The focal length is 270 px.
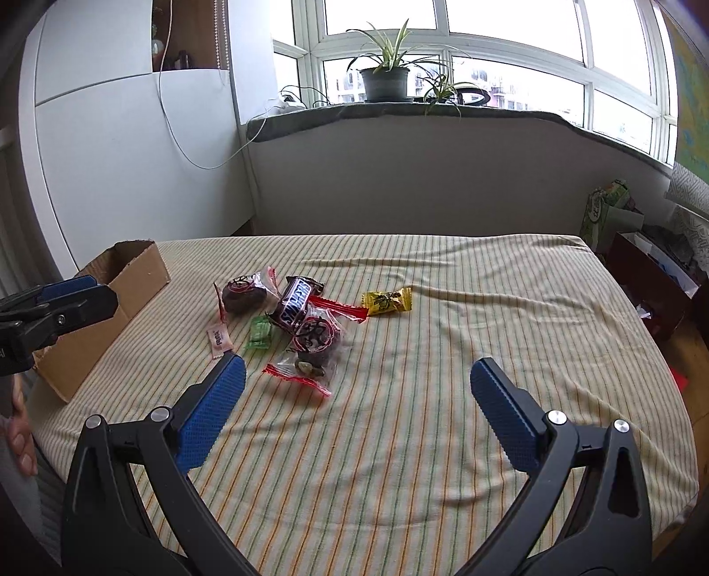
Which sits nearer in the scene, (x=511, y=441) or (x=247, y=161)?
(x=511, y=441)

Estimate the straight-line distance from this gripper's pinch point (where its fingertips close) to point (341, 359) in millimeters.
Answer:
91

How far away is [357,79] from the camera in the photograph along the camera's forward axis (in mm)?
1176

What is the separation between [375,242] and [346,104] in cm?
49.7

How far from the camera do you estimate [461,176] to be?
2.174 ft

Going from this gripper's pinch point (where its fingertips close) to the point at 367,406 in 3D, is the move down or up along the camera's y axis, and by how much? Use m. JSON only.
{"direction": "down", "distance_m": 0.051}

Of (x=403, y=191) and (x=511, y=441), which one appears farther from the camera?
(x=403, y=191)

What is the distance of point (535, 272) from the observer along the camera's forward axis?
0.28 meters

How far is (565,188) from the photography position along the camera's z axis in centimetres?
59.9

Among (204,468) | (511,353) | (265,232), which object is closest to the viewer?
(204,468)

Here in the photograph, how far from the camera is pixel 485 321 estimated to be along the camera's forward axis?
23.1cm

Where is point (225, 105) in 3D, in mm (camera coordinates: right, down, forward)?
(-387, -519, 621)

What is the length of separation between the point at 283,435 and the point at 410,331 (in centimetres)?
13.5

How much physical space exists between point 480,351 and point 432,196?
1.969ft

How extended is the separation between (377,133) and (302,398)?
67.1 centimetres

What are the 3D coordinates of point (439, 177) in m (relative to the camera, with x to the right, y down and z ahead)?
(0.227, -0.276, 0.679)

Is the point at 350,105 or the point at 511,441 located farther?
the point at 350,105

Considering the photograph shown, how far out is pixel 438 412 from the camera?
6.47 inches

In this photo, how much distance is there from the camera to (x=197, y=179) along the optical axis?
0.59 meters

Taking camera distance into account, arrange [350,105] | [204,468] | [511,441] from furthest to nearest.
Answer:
[350,105] > [204,468] > [511,441]

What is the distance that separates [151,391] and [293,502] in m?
0.16

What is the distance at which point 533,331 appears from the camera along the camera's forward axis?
0.21 meters

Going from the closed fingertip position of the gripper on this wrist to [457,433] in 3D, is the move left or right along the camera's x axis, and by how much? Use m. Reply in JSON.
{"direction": "right", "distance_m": 0.065}

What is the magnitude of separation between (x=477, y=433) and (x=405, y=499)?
6.3cm

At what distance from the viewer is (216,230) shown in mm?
702

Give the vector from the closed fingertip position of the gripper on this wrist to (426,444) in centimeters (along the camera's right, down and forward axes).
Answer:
(4.3, 6.7, 1.7)

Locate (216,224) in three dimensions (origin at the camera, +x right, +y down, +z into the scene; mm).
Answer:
(-397, -157, 696)
